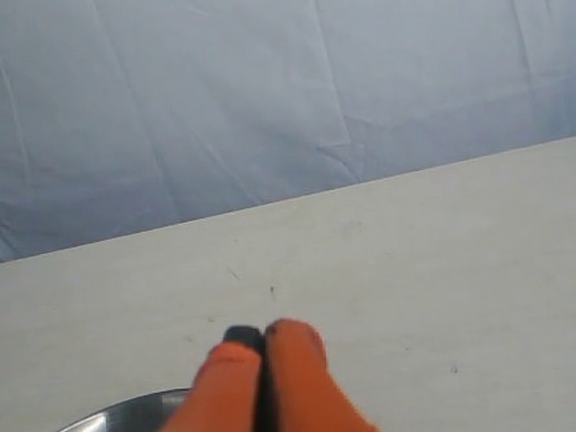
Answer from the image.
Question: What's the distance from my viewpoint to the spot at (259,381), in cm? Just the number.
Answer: 9.4

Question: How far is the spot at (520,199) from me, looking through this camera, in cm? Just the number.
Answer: 58.0

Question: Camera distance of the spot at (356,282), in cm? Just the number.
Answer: 53.2

